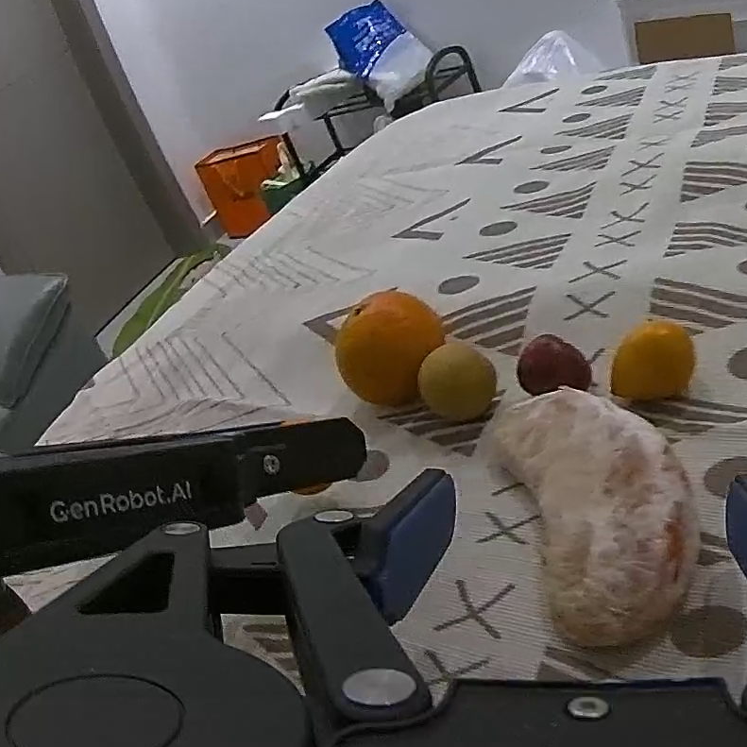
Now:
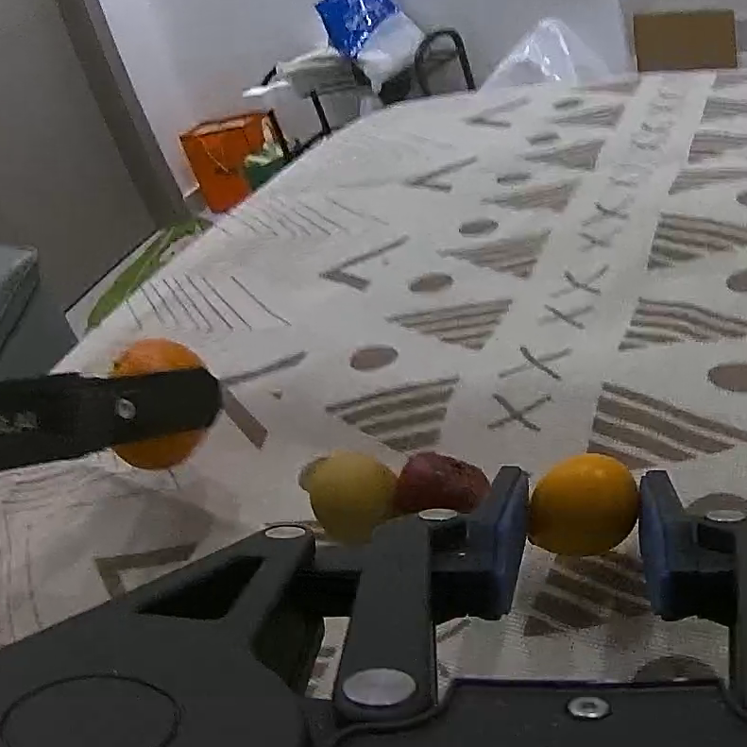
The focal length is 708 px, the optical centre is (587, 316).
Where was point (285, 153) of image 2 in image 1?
[301, 175]
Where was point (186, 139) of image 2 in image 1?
[201, 167]
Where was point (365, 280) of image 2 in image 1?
[437, 233]
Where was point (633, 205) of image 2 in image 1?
[663, 158]
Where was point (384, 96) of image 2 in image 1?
[397, 113]
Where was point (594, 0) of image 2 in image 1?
[595, 12]
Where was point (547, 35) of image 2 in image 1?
[552, 47]
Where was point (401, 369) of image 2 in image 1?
[484, 289]
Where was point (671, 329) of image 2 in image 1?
[704, 240]
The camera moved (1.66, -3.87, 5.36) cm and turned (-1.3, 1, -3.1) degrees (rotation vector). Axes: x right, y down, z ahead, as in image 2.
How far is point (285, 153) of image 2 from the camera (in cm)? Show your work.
Same point in image 1: (301, 175)
Lens distortion: too large to triangulate
Depth by eye ≈ 203.6 cm
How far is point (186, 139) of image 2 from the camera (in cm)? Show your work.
Same point in image 1: (201, 167)
Lens distortion: too large to triangulate
Depth by eye ≈ 224.2 cm
